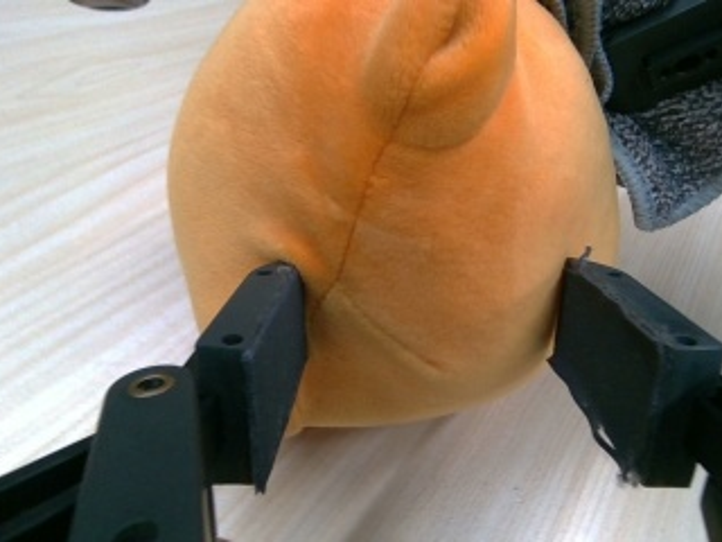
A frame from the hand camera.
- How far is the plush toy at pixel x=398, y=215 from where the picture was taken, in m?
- 0.080 m
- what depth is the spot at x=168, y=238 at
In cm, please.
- 19.5 cm
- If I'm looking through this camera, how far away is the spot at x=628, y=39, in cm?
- 12.1 cm
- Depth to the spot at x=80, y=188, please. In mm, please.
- 205 mm
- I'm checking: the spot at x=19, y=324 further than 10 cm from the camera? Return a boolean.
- true
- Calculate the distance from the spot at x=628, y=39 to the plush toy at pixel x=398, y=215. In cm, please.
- 9.0 cm
